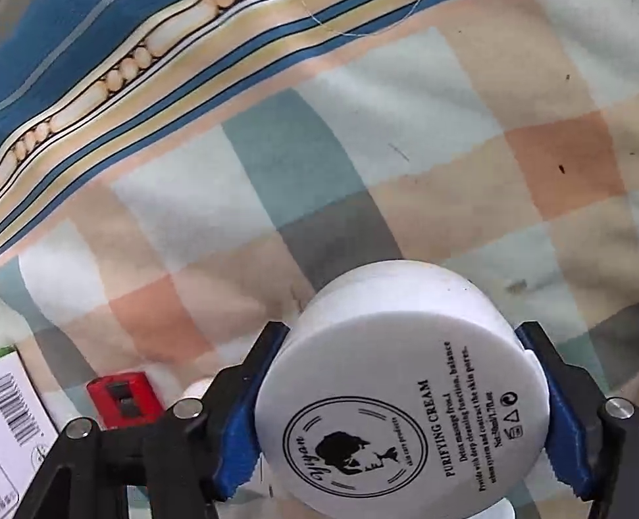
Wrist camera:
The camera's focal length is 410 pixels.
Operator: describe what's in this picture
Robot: A black gripper with blue pads is holding a round white cream container over a checked cloth, with a small red object and a white item with a barcode off to the left.
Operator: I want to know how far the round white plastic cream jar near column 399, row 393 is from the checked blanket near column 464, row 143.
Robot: 2.7 inches
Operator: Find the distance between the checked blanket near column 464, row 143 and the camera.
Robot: 4.1 inches
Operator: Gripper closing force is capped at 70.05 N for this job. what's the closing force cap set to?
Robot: 70.05 N
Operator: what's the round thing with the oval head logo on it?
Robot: It's a tub of purifying cream, going by the printed label.
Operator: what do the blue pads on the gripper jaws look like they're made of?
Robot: They look like a soft rubber or plastic material.
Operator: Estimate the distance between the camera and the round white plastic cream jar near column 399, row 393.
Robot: 3.1 inches
